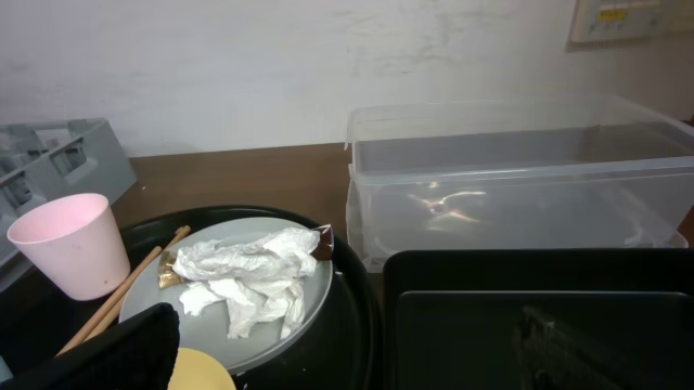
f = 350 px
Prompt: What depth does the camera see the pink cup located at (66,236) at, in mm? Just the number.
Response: 291

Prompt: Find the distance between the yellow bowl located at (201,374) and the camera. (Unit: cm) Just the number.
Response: 20.8

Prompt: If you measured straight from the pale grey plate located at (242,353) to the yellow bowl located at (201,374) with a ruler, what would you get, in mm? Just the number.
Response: 71

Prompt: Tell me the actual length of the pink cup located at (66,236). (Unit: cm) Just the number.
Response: 9.9

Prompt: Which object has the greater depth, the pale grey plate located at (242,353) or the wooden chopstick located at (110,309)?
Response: wooden chopstick

